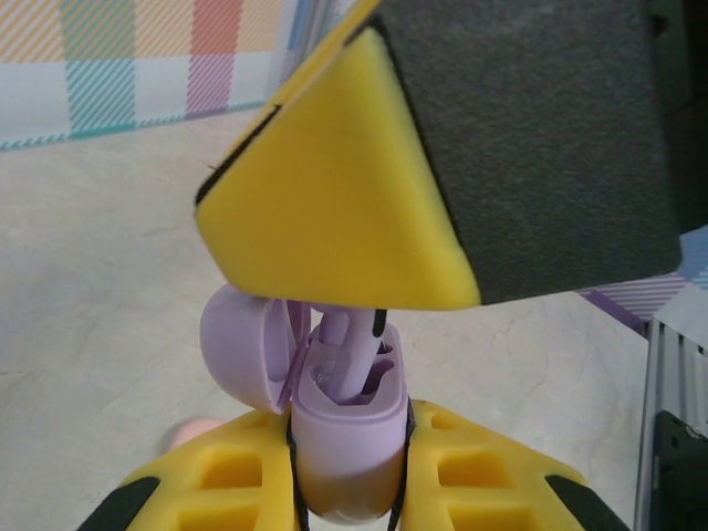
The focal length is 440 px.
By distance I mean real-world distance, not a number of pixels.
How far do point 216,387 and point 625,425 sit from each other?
43.3cm

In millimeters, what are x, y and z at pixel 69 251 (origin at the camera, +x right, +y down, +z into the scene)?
(-256, -14, 396)

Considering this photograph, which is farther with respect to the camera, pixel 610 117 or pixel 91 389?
pixel 91 389

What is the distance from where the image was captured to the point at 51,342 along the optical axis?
329 mm

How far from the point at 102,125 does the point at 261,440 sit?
0.629 meters

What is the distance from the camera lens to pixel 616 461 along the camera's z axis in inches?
16.78

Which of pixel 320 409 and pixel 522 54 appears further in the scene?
pixel 320 409

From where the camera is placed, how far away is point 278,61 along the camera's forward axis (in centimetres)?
78.2

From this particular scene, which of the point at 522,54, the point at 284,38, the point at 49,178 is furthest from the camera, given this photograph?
the point at 284,38

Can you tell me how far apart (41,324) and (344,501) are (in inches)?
14.11

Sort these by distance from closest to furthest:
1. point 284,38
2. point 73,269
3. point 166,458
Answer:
point 166,458
point 73,269
point 284,38

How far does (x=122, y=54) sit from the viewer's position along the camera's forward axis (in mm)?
539

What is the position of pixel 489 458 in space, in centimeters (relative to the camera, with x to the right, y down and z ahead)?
(2.2, 3.0, 6.7)

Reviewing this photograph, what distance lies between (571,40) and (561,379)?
1.703ft

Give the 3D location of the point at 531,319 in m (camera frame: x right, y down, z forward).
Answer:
(0.236, 0.067, 0.556)

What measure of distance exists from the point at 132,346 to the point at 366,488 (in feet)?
1.089

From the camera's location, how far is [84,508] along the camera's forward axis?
260mm

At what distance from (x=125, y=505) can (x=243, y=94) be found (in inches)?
31.13

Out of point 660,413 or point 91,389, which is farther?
point 660,413

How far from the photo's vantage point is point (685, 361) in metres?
0.603

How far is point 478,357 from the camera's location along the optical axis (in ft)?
1.542

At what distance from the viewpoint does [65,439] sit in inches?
11.17

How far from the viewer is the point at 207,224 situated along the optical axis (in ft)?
0.214
